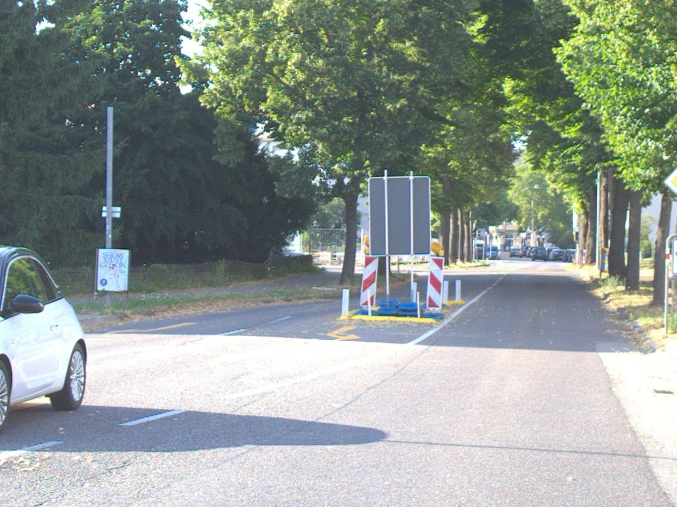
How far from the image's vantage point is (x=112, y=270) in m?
45.4

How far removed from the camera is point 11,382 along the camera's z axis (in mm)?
14228

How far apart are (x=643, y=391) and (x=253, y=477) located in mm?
10212

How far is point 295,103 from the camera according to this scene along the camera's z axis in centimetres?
5878

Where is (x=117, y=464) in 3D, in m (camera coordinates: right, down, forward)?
(-1.51, 1.43, 12.75)

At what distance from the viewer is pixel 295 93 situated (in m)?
58.7

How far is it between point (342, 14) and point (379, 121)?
3922 mm

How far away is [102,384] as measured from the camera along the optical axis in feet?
63.1

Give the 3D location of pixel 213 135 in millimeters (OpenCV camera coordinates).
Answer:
(-4361, -4106, 65257)

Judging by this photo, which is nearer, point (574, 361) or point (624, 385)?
point (624, 385)

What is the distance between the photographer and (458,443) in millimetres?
14815

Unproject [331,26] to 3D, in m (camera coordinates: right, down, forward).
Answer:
(-0.19, -6.38, 52.93)

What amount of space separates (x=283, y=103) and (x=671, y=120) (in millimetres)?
26199

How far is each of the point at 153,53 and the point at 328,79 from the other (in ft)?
47.4

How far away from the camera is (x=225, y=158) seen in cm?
6717

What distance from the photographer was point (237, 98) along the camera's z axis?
57.3m

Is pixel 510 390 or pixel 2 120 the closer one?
pixel 510 390

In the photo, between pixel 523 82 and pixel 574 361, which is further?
pixel 523 82

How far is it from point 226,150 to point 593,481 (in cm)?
5470

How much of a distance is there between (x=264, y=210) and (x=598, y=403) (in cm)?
5199

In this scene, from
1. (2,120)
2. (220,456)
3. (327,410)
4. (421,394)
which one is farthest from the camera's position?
(2,120)

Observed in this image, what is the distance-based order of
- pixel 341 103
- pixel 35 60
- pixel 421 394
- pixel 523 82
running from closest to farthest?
pixel 421 394
pixel 35 60
pixel 341 103
pixel 523 82

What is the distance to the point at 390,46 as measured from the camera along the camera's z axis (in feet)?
186
